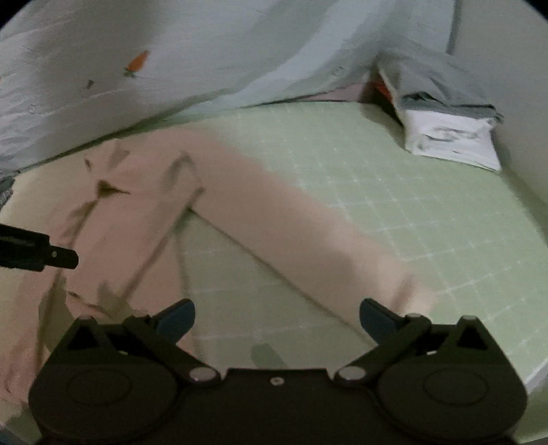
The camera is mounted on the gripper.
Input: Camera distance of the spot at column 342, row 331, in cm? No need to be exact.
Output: 21 cm
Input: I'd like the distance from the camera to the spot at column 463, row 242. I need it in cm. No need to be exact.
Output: 28 cm
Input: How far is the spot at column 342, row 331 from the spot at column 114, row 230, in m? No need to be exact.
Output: 0.31 m
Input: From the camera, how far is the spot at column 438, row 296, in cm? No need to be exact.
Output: 23 cm
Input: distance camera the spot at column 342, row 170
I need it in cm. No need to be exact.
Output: 39 cm
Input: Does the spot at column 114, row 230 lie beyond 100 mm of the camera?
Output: Yes
